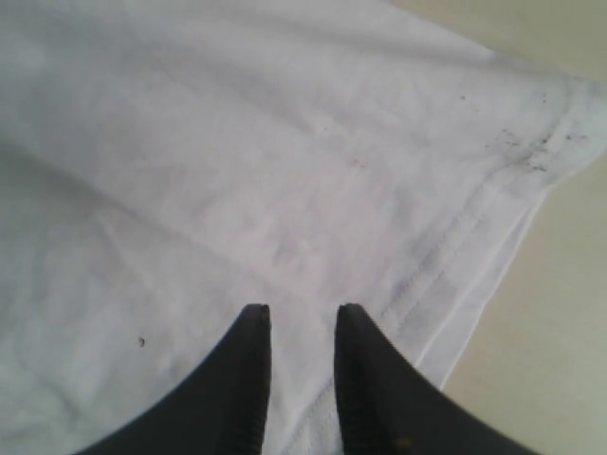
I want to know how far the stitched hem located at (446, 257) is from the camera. ~0.182 m
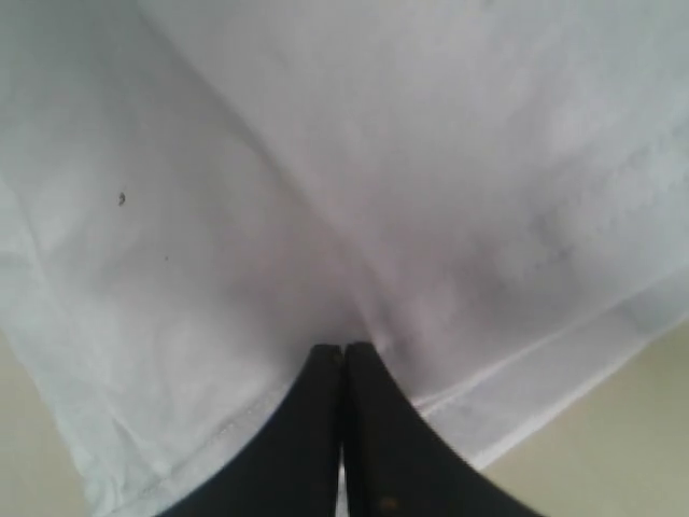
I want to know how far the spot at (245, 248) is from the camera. ~0.130 m
